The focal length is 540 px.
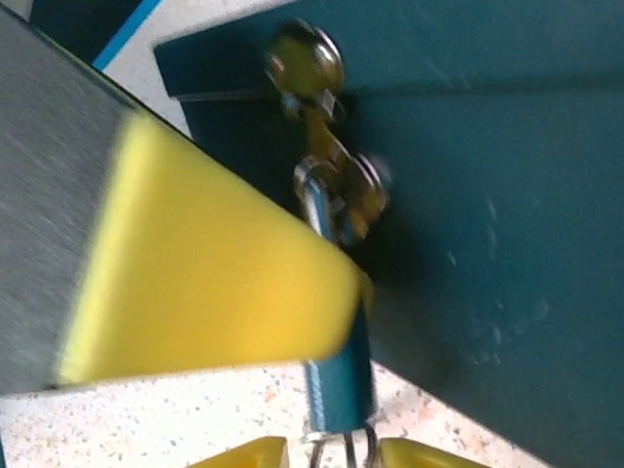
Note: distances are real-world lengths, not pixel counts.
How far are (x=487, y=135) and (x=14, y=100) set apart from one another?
6.1 cm

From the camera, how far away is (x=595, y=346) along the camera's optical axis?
6.8 cm

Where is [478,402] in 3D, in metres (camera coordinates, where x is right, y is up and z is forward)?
(0.029, -0.029, 0.092)

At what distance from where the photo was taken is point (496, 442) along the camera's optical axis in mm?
173

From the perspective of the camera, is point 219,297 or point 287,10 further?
point 287,10

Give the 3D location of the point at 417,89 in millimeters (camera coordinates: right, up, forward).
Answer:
(15, 20, 77)

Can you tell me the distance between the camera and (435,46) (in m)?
0.071

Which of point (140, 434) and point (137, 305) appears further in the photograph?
point (140, 434)

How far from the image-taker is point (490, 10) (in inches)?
2.47

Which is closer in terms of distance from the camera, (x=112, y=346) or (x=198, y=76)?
(x=112, y=346)

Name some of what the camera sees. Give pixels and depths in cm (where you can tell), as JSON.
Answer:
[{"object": "tin", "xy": [574, 132], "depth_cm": 6.0}, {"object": "key", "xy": [345, 450]}, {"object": "padlock", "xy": [339, 375], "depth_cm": 8.1}, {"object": "hasp", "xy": [303, 57], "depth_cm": 9.0}]

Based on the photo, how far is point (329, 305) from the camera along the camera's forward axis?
0.078 metres

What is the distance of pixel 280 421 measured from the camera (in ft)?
0.744

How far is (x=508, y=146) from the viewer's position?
68mm

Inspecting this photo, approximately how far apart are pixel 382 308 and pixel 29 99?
6.9 cm

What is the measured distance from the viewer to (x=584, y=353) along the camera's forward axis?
0.229 feet

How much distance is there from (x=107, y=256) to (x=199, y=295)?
0.040 feet

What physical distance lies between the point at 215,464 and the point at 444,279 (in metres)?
0.046
